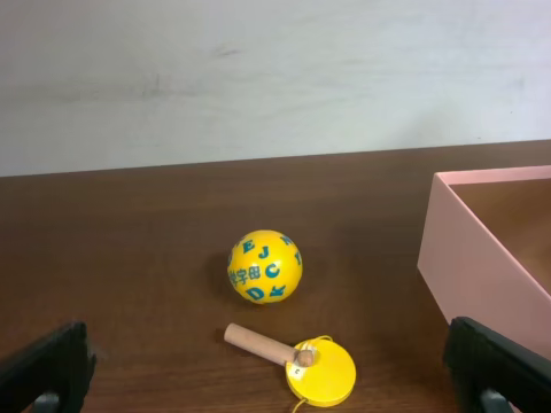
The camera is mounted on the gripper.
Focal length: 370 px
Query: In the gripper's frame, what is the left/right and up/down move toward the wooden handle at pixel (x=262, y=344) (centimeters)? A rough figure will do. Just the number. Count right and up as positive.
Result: -1, -14
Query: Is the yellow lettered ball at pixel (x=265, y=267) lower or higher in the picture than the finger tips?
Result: higher
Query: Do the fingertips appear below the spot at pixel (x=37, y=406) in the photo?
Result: no
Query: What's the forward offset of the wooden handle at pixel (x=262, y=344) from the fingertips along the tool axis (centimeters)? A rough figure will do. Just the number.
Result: 14
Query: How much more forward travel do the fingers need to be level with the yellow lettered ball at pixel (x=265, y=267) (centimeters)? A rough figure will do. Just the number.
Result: 19
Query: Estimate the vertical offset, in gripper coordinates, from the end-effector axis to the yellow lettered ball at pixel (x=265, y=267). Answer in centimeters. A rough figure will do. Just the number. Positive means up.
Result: -11
